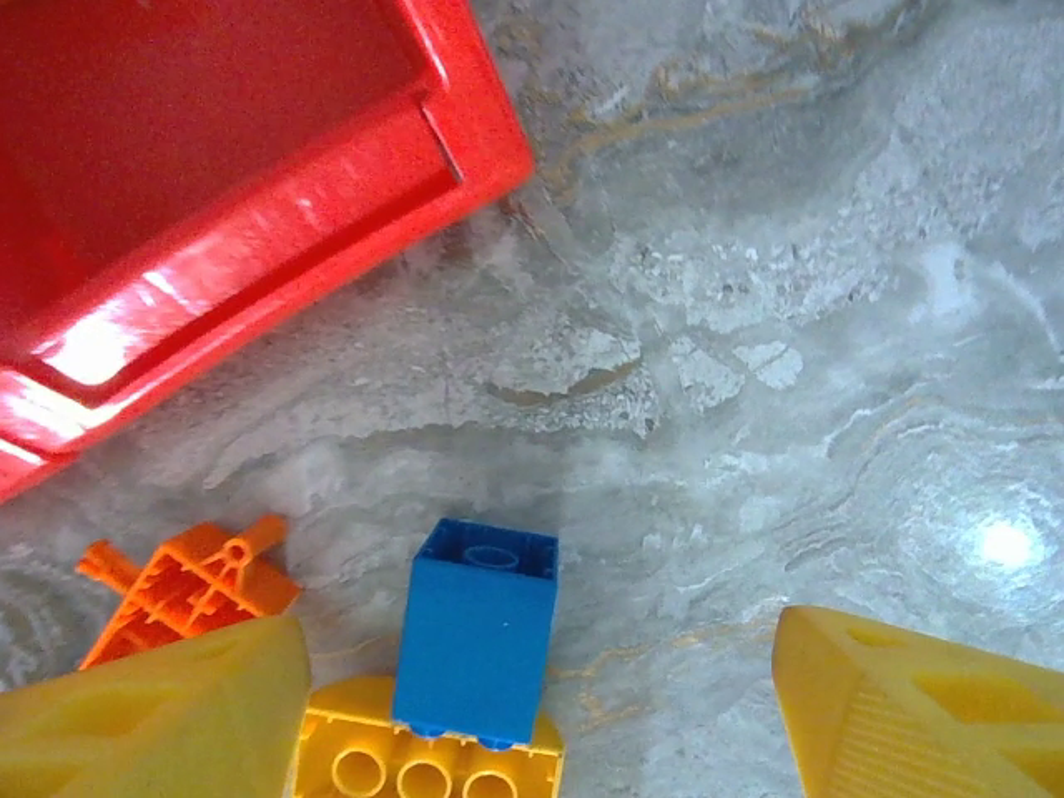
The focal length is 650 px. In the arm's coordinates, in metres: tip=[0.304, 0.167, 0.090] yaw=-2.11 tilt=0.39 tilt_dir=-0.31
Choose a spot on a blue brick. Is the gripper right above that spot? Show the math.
Blue brick: pixel (479, 632)
Spot straight below the gripper: (566, 516)
Error right in the image: about -0.018 m
Error up in the image: about -0.018 m
Image right, in the arm's axes = (cos(yaw), sin(yaw)) = (cos(-2.11), sin(-2.11)) = (-0.513, -0.858)
Image up, in the arm's axes = (-sin(yaw), cos(yaw)) = (0.858, -0.513)
Move = error right * image right + error up * image up = -0.018 * (-0.513, -0.858) + (-0.018) * (0.858, -0.513) = (-0.006, 0.025) m
Target = tip + move = (0.304, 0.167) + (-0.006, 0.025) = (0.298, 0.192) m
Length of the move = sqrt((-0.006)^2 + 0.025^2) = 0.026 m
Lined up (within 0.02 m)? 0.026 >= 0.02, so no
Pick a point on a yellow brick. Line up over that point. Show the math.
Yellow brick: pixel (424, 757)
Spot straight below the gripper: (566, 516)
Error right in the image: about -0.034 m
Error up in the image: about -0.053 m
Image right, in the arm's axes = (cos(yaw), sin(yaw)) = (cos(-2.11), sin(-2.11)) = (-0.513, -0.858)
Image up, in the arm's axes = (-sin(yaw), cos(yaw)) = (0.858, -0.513)
Move = error right * image right + error up * image up = -0.034 * (-0.513, -0.858) + (-0.053) * (0.858, -0.513) = (-0.028, 0.056) m
Target = tip + move = (0.304, 0.167) + (-0.028, 0.056) = (0.276, 0.223) m
Length of the move = sqrt((-0.028)^2 + 0.056^2) = 0.063 m
Lined up before moving (within 0.02 m)? 0.063 >= 0.02, so no
